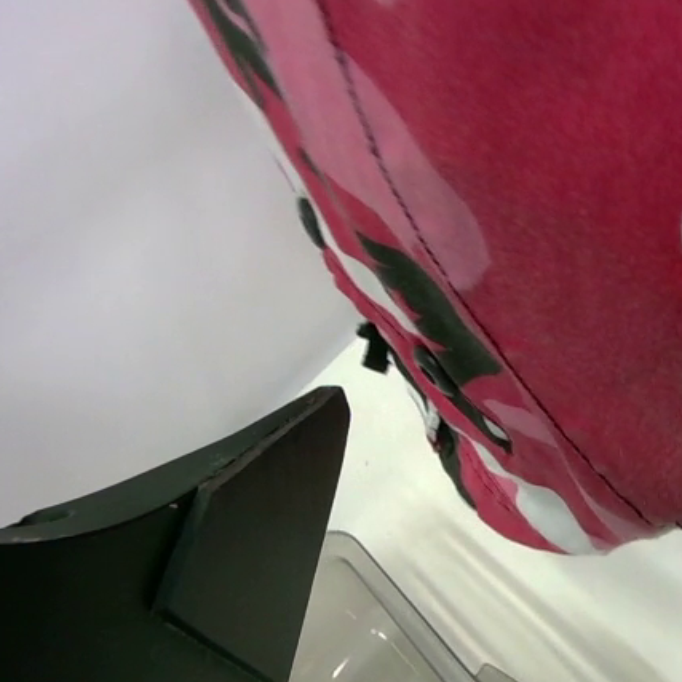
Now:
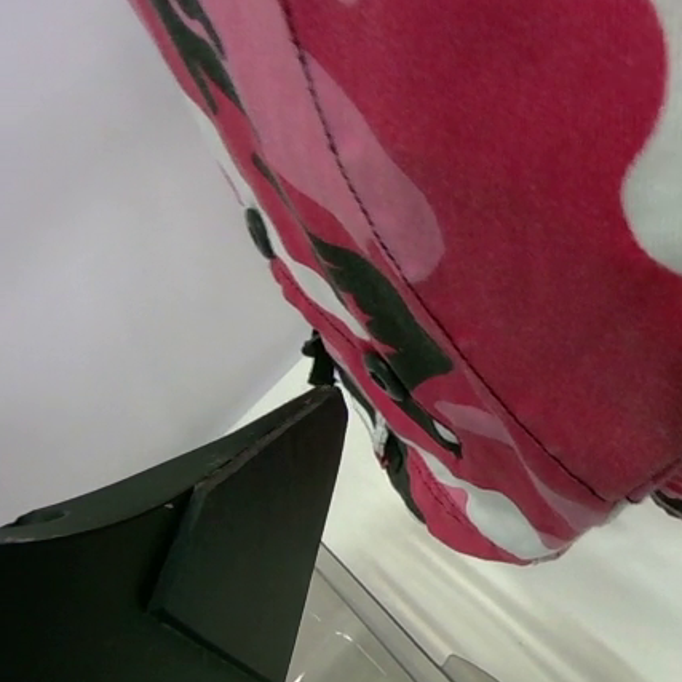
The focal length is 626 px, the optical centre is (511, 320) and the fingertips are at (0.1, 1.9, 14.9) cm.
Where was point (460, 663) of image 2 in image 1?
[494, 672]
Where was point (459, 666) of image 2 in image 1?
[492, 675]
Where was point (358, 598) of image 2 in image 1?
[391, 597]
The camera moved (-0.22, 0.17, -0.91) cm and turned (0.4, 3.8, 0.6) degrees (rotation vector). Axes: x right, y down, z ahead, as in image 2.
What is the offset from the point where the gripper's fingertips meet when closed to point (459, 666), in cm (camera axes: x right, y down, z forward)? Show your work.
Same point in image 1: (492, 675)
Lens distortion: small, but the point shifts too little to triangulate reliably
Depth ≈ 30.1 cm
Right of the camera ≈ -2.5 cm
Down from the camera ≈ 16.8 cm
From the fingertips = (right, down, depth) − fingertips = (-2.5, 16.8, 30.1) − (0.1, 1.9, 14.9) = (-2.6, 14.9, 15.2) cm
Between the fingers? no
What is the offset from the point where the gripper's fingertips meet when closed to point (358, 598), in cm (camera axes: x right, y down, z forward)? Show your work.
Same point in image 1: (391, 597)
Lens distortion: small
With the camera's turn undone = (391, 597) rotated by (-0.4, -3.8, -0.6) degrees = (350, 608)
Parallax in y = 608 − 598 = 10 px
Pixels from centre = 608 − 320 = 288 px
Depth = (focal length × move down − pixels from centre × move ahead) / parallax = (626 × 0.17 − 288 × (-0.91)) / 10 = (106.42 − (-262.08)) / 10 = 368.5 / 10 = 36.9 cm
Right of the camera ≈ -9.1 cm
Down from the camera ≈ 16.5 cm
From the fingertips = (right, down, depth) − fingertips = (-9.1, 16.5, 36.9) − (0.1, 1.9, 14.9) = (-9.2, 14.6, 22.0) cm
Between the fingers? no
